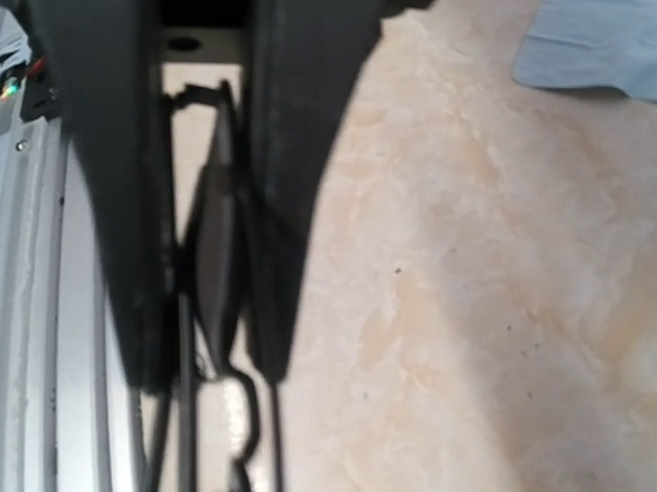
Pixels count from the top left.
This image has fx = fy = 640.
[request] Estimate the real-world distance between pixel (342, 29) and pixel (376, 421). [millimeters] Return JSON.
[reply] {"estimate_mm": 185}
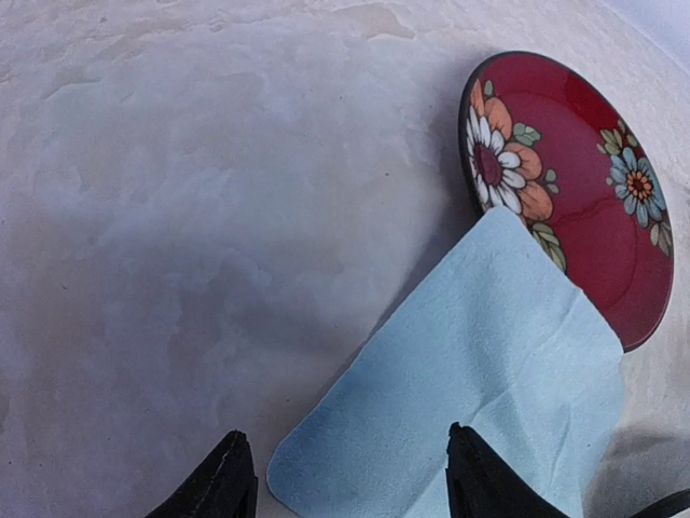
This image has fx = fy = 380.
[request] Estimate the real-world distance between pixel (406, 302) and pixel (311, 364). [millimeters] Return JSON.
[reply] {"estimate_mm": 39}
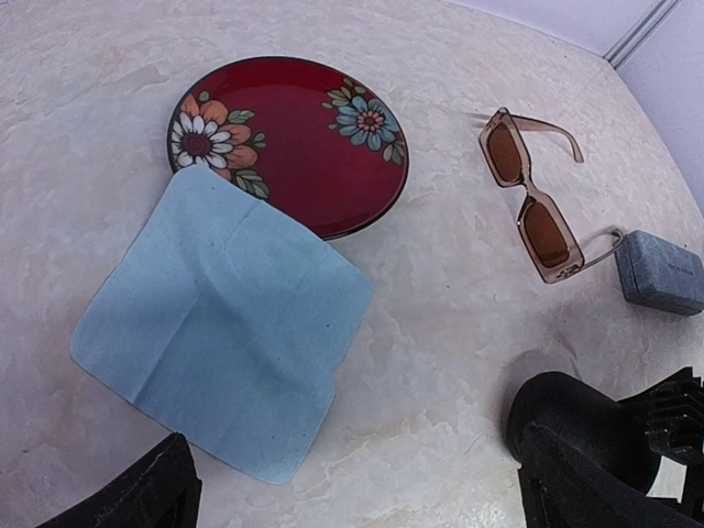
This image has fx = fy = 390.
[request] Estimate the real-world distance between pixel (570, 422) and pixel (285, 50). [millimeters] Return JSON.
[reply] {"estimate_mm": 347}
